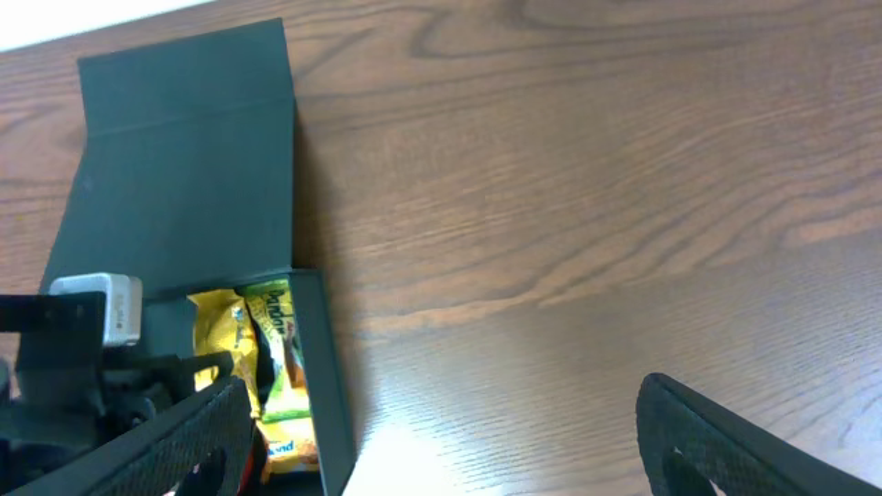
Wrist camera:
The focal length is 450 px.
- How far must the end effector move forward until its tips are level with the box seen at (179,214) (meters)?
- 0.268 m
- What's the range from the camera to the yellow Apollo snack packet seen at (222,328) (meters)?
- 0.369 m
- Is the gripper currently to the right of the yellow Apollo snack packet seen at (222,328), so that it must move left?
- yep
- Which side would I find the box on relative to my fingers, left or right?
- left
